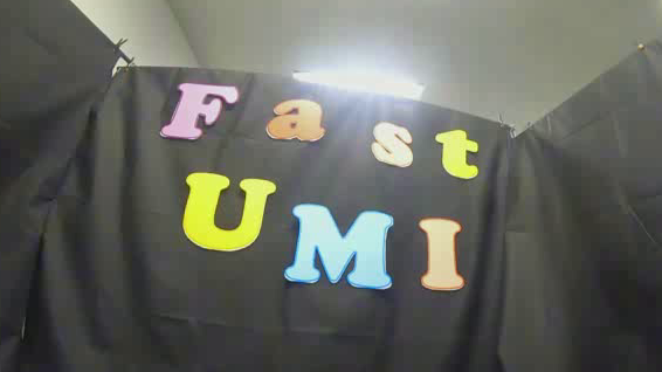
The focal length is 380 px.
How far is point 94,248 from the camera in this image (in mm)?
1098

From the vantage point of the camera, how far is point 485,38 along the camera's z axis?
2.613m

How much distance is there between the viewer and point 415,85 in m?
3.233

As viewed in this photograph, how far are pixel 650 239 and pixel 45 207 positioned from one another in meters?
1.872

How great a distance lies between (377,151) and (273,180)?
1.478 ft

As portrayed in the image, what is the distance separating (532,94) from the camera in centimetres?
297.2

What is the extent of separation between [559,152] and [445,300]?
79.9cm

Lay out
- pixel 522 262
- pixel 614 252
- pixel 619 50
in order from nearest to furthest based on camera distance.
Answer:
1. pixel 614 252
2. pixel 522 262
3. pixel 619 50

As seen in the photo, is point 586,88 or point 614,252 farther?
point 586,88

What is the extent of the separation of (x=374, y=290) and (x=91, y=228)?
1.002m

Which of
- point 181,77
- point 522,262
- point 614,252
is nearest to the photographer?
point 614,252

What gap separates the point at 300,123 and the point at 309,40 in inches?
75.40

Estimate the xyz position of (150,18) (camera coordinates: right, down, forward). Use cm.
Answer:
(-138.6, -162.2, 251.1)

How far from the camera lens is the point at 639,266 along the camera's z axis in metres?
0.742

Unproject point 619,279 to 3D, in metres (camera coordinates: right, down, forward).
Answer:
(0.776, 0.232, 0.792)

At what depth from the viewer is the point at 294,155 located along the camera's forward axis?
4.915 feet

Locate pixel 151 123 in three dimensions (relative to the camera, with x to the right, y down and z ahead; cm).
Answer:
(-72.9, -33.4, 145.7)

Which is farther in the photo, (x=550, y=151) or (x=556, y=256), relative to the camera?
(x=550, y=151)

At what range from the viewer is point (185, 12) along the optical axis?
9.599ft

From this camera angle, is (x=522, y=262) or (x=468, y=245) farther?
(x=468, y=245)

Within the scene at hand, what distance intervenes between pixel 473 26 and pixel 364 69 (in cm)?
108.9

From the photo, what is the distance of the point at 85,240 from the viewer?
1.105m

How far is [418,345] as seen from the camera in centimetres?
110.8
